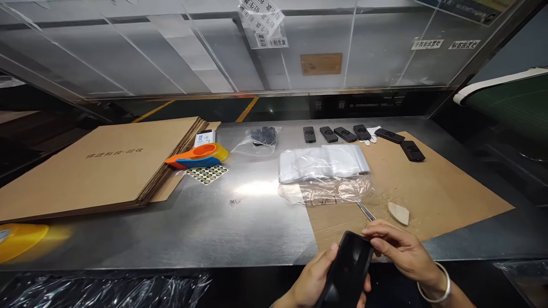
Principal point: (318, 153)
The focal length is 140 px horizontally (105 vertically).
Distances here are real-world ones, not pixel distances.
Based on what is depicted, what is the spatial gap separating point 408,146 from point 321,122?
39.7cm

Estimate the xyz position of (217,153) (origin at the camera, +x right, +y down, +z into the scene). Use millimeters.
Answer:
(-386, -2, 519)

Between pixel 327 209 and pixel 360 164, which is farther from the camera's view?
pixel 360 164

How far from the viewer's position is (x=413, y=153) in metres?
0.504

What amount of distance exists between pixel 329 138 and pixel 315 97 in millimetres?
484

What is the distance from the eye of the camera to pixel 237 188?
44.6 cm

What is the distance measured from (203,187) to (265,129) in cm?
35.4

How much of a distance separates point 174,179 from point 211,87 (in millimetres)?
478

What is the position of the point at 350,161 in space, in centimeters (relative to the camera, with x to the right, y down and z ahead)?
(11.1, 3.3, 46.4)

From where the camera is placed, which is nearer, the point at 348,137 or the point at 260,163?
the point at 260,163

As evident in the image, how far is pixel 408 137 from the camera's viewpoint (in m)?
0.561

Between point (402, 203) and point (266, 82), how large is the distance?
2.399ft

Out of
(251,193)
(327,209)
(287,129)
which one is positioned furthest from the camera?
(287,129)

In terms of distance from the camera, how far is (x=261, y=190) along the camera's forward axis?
0.434 meters

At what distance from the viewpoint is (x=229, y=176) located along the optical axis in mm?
485

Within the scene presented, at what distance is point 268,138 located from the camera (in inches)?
21.04

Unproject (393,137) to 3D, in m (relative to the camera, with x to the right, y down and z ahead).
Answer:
(0.313, -0.094, 0.569)

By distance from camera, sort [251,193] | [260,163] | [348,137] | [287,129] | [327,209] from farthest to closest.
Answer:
[287,129], [348,137], [260,163], [251,193], [327,209]

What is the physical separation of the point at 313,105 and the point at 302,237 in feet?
2.963

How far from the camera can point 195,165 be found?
0.509 metres

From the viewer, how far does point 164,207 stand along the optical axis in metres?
0.421

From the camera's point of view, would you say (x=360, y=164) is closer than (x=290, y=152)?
Yes

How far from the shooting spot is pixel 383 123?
0.673 m
